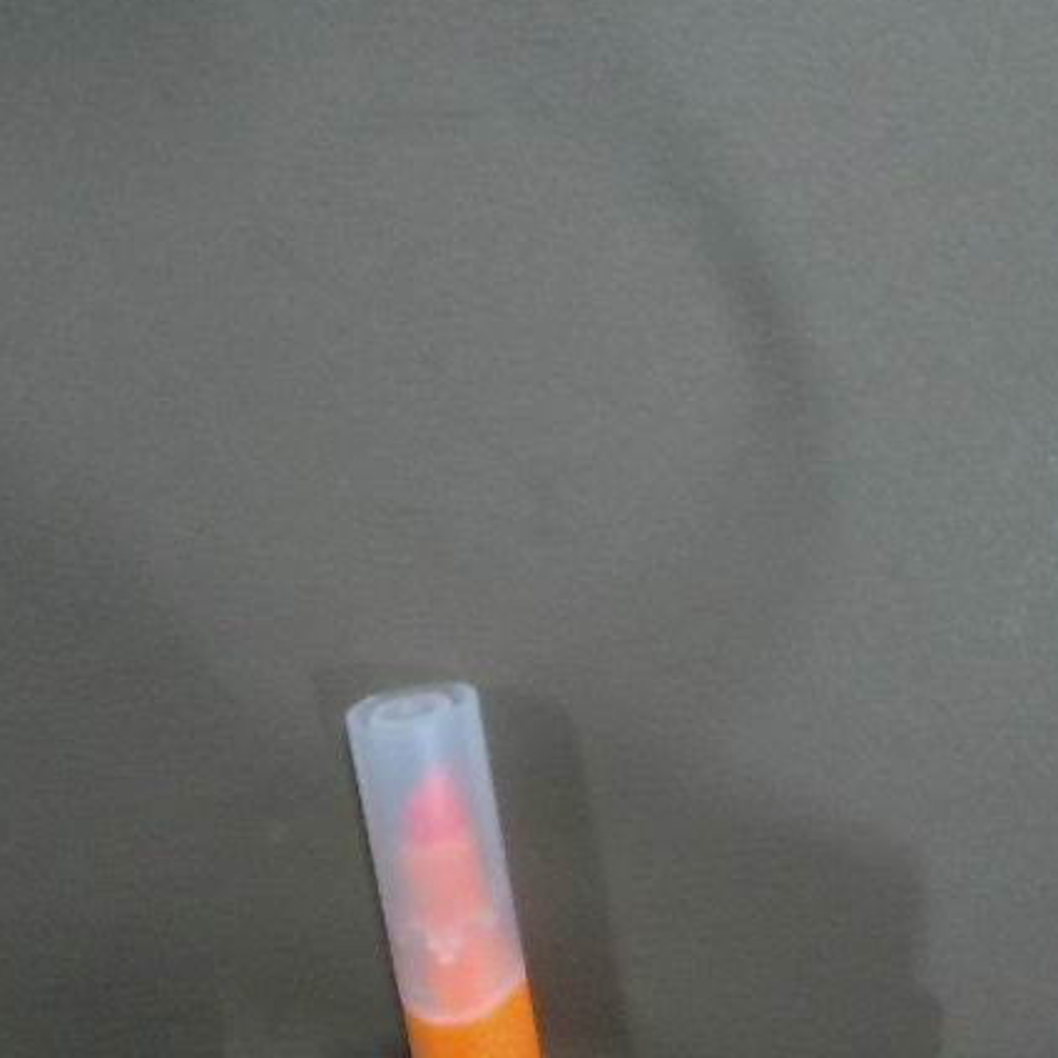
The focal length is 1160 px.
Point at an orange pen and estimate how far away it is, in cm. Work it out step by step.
Position in the image: (419, 748)
Endpoints: (379, 890), (506, 866)
Span in the image = √((506 - 379)² + (890 - 866)²) = 129 px
True span ≈ 1.5 cm
Depth = focal length · true span / span in the image = 1160 · 1.5 / 129 = 13.5 cm
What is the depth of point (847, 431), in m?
0.139
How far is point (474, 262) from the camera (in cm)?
13.6
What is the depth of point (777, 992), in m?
0.148
